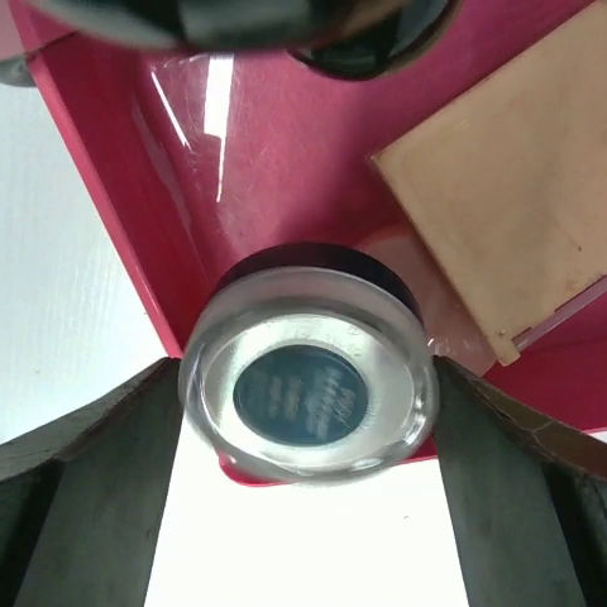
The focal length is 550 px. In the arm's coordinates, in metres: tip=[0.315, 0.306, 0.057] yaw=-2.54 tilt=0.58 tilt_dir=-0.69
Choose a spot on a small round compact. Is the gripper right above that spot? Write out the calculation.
Small round compact: at (309, 380)
Spot straight below the gripper: (302, 366)
Offset right in the picture: about 0.007 m
Offset up in the picture: about 0.010 m, ignoring height (the point only appears below the landing spot because of the viewpoint)
Picture right, in the arm's axes = (cos(yaw), sin(yaw)) = (cos(-2.54), sin(-2.54)) = (-0.824, -0.566)
Picture up, in the arm's axes = (-sin(yaw), cos(yaw)) = (0.566, -0.824)
Move = offset right * picture right + offset up * picture up = 0.007 * (-0.824, -0.566) + 0.010 * (0.566, -0.824) = (0.000, -0.012) m
New position = tip + move = (0.315, 0.306) + (0.000, -0.012) = (0.315, 0.294) m
Length of the move = sqrt(0.000^2 + (-0.012)^2) = 0.012 m
Lined up (within 0.02 m)? 0.012 < 0.02, so yes
